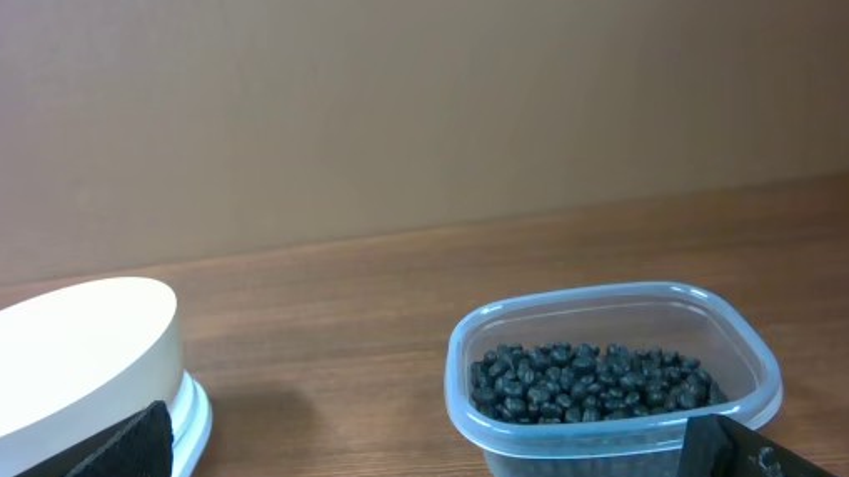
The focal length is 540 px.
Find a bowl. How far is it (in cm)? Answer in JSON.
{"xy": [597, 466], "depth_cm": 25.3}
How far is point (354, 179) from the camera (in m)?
0.618
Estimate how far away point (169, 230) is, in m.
0.654
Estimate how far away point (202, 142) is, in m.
0.603
